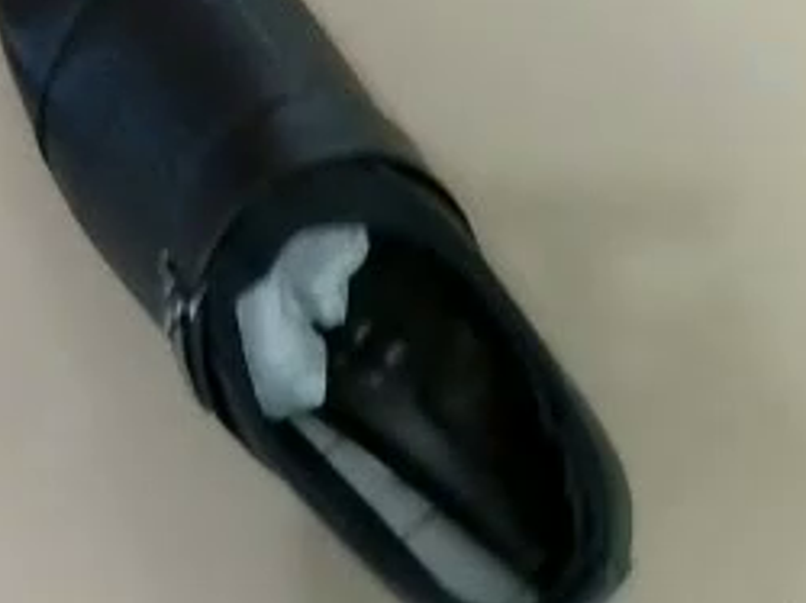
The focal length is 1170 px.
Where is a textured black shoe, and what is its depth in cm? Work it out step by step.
Location: (327, 298)
Edge pixels: (164, 329), (418, 158)
Size in the image = √((418 − 164)² + (329 − 158)²) = 306 px
Actual size ≈ 7.3 cm
Distance from the camera = focal length × actual size / size in the image = 1170 × 7.3 / 306 = 27.9 cm
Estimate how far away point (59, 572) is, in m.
0.350
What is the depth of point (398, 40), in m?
0.343
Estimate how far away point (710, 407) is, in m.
0.357
